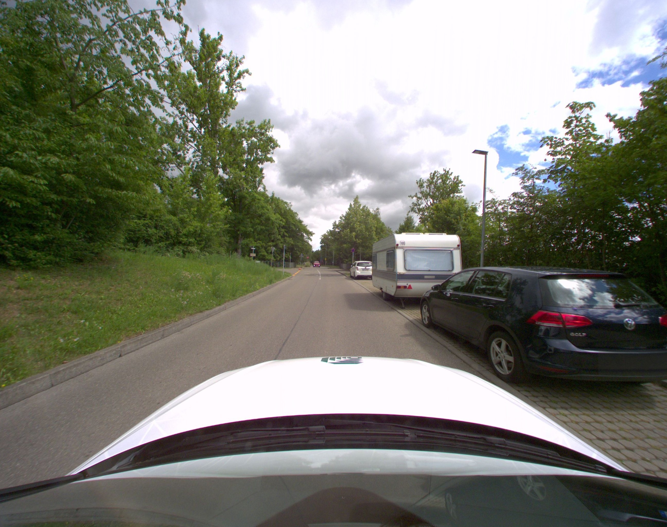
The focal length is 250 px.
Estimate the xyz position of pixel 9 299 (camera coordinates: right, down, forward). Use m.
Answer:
(-5.71, 0.64, 4.34)

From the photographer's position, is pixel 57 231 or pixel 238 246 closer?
pixel 57 231

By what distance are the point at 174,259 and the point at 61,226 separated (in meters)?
7.45

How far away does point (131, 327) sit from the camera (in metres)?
4.82

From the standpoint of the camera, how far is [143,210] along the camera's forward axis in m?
8.31

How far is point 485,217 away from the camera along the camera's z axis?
1043cm

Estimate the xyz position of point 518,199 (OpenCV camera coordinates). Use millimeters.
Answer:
(6180, -2132, 8563)

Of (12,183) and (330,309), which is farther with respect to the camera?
(330,309)

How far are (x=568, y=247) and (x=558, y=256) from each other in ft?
1.86

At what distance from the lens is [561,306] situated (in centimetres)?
270

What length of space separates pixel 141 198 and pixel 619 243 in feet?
42.3

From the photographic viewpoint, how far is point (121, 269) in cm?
792

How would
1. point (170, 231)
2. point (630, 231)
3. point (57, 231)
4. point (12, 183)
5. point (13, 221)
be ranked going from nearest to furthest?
point (12, 183) < point (13, 221) < point (57, 231) < point (630, 231) < point (170, 231)

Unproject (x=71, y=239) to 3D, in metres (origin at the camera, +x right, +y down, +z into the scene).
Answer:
(-6.70, -0.55, 6.26)

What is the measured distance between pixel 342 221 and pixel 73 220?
76.5ft

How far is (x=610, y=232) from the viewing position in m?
7.22

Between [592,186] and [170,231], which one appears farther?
[170,231]

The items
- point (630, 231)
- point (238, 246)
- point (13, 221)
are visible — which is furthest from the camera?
point (238, 246)

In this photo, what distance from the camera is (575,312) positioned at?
2.64m

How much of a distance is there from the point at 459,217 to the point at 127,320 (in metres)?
14.3

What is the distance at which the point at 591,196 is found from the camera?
5.84 meters

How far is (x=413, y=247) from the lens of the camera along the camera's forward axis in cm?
801

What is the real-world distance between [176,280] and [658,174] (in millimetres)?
12132
